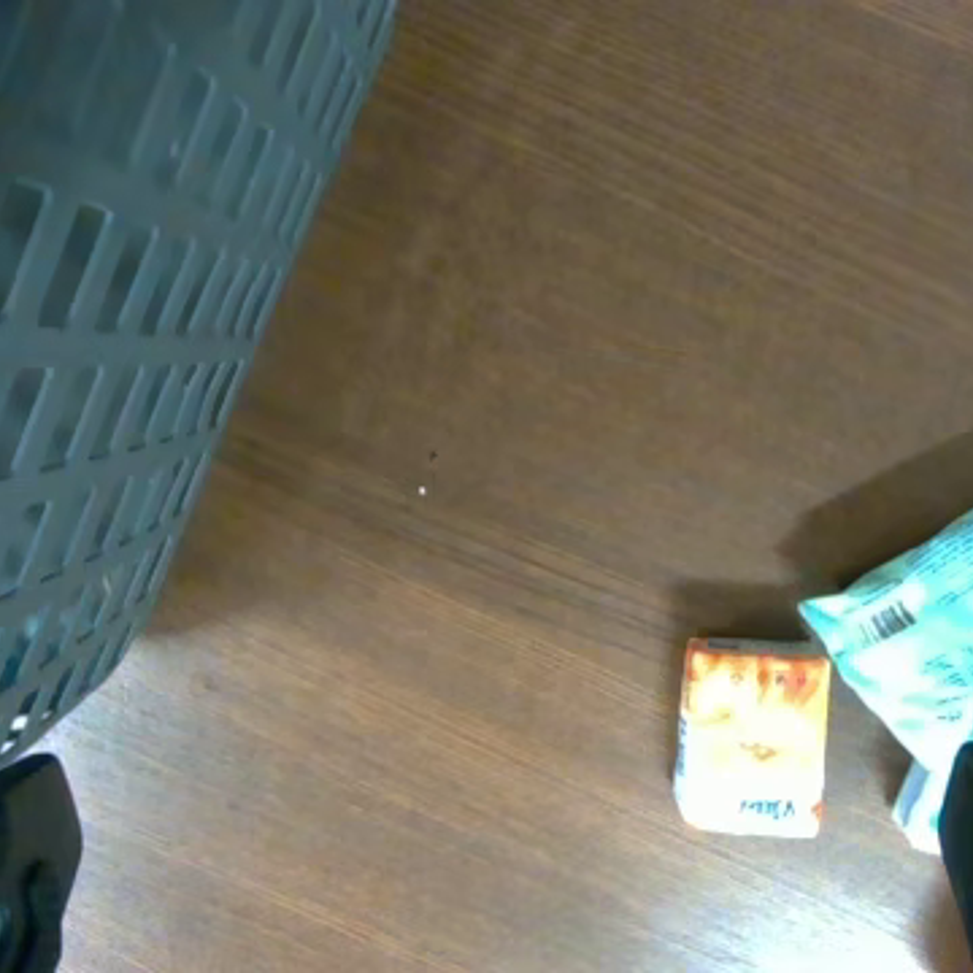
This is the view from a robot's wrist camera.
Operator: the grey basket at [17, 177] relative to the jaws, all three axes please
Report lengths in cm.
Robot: 9.1 cm to the left, 5.3 cm up, 9.7 cm forward
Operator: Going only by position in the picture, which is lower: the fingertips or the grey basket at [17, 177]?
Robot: The fingertips
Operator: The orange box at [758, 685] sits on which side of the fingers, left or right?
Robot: Right
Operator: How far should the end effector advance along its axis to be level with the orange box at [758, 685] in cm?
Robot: Around 20.5 cm
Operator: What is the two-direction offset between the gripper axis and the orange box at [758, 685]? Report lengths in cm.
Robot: 9.4 cm to the right, 14.8 cm down
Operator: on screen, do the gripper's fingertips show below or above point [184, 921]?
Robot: Above
